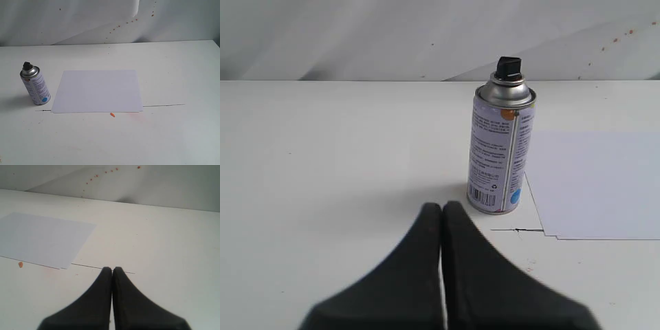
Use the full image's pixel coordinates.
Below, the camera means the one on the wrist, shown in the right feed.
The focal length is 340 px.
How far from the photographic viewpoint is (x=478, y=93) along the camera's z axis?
1.048ft

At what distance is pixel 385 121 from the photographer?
21.41 inches

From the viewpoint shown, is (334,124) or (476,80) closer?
(334,124)

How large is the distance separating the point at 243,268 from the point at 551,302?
332mm

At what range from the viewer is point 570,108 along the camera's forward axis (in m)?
0.585

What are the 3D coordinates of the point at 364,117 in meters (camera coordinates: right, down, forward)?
(-0.121, -0.052, 0.554)

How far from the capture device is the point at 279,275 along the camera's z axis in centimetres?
30.8

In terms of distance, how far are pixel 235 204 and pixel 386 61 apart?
38.5 cm

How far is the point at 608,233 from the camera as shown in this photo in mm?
351

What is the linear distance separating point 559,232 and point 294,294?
25.8 cm

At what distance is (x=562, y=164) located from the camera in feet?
1.476

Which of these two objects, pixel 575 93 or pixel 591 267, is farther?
pixel 575 93

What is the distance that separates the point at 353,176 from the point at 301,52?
1.160ft

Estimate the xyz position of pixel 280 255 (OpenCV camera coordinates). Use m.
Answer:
(-0.152, 0.101, 0.327)

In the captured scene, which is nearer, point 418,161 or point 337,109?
point 418,161

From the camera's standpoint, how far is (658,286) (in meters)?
0.299

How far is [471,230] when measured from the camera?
0.098 m
